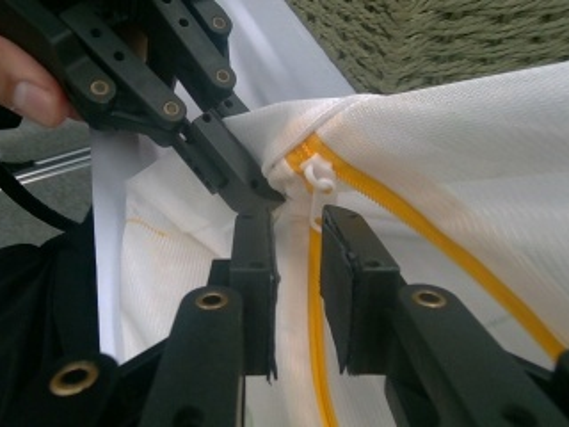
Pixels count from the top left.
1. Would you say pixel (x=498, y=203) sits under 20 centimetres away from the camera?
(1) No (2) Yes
(2)
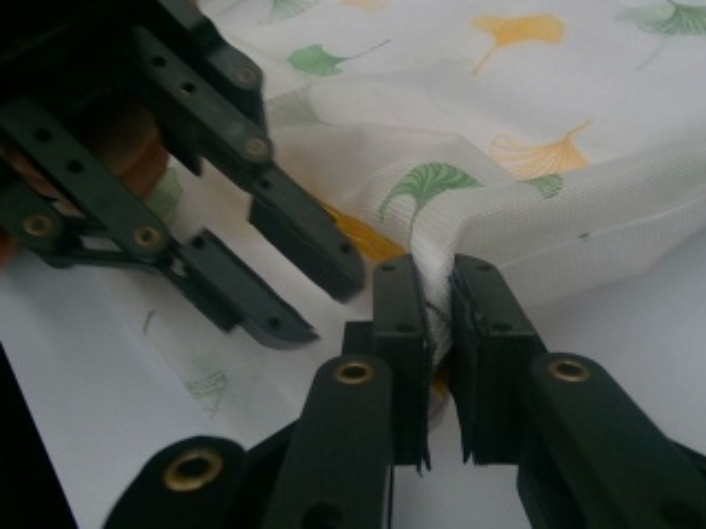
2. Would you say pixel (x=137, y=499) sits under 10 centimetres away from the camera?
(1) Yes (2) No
(1)
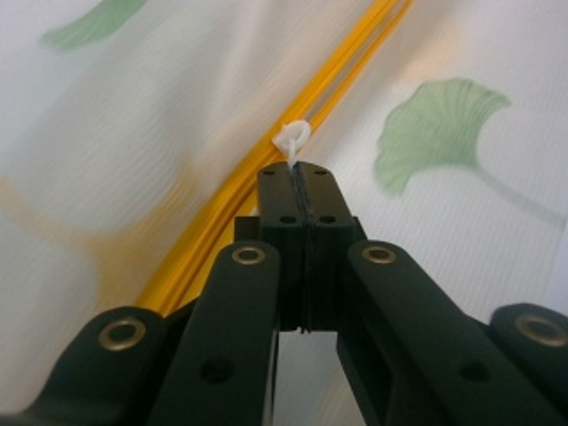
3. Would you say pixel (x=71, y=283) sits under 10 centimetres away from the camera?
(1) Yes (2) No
(2)
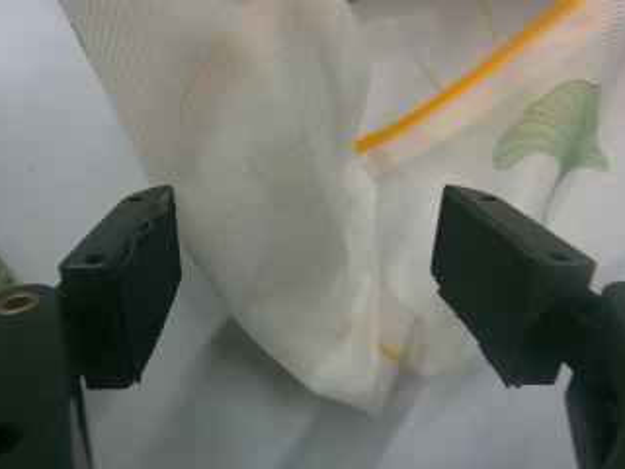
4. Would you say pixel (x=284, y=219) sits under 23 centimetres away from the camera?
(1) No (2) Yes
(2)
